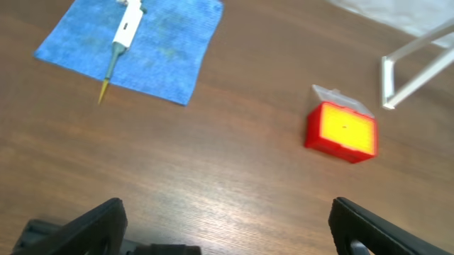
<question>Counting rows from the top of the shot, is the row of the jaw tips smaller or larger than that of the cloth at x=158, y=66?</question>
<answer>larger</answer>
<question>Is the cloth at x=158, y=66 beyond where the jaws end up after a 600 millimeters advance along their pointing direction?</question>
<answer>no</answer>
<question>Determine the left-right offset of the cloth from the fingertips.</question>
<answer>left by 157 millimeters</answer>
